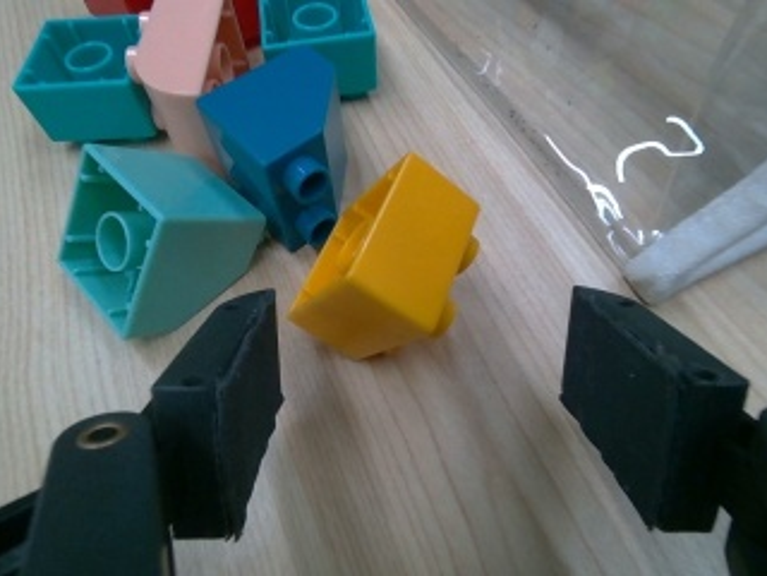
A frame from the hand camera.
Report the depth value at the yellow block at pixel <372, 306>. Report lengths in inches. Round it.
4

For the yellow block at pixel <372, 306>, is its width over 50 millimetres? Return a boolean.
false

